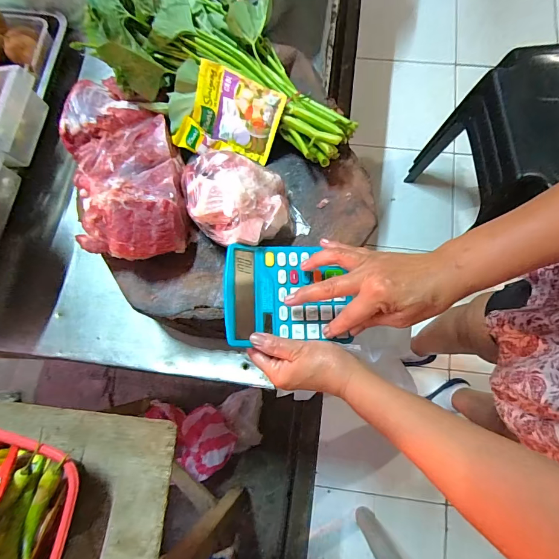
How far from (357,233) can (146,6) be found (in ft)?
1.178

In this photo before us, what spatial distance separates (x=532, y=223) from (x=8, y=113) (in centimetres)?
68.9

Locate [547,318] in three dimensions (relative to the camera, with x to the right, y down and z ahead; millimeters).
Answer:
(311, 45, 398)

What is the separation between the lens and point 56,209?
619 millimetres

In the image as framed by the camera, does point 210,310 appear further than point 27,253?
No

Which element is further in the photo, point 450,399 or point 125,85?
point 450,399

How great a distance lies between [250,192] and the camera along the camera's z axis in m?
0.391

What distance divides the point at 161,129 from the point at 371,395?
0.398 metres

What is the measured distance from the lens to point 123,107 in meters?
0.467

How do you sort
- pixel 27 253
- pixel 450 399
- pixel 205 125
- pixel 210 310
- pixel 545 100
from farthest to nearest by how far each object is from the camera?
pixel 450 399, pixel 545 100, pixel 27 253, pixel 205 125, pixel 210 310

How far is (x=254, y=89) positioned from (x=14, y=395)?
140.7 centimetres

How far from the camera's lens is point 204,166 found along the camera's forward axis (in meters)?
0.426

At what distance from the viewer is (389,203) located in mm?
1253

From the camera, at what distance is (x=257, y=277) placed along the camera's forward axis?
1.347 ft

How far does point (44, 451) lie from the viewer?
32.1 centimetres

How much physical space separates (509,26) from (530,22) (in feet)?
0.349

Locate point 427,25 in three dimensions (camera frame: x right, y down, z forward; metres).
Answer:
(0.594, -1.014, 1.437)

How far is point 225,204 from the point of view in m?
0.395

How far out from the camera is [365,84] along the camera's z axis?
4.875 ft

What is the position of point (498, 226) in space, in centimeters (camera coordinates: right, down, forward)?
(21.1, -5.0, 33.5)

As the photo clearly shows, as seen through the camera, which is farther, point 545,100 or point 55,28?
point 545,100

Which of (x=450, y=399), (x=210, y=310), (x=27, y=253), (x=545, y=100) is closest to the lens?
(x=210, y=310)

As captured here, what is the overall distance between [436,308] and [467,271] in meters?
0.045
